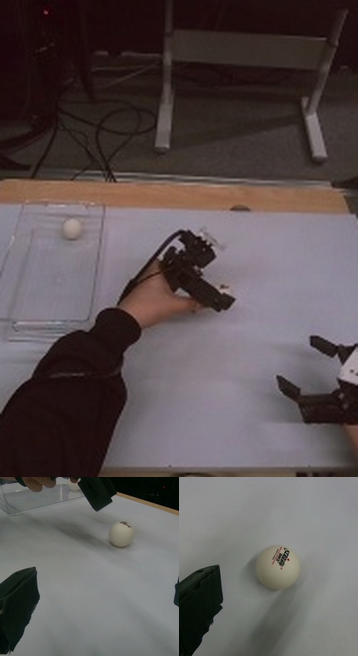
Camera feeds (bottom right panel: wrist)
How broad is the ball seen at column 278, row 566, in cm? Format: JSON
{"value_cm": 3.8}

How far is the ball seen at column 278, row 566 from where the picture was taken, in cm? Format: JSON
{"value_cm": 12.8}

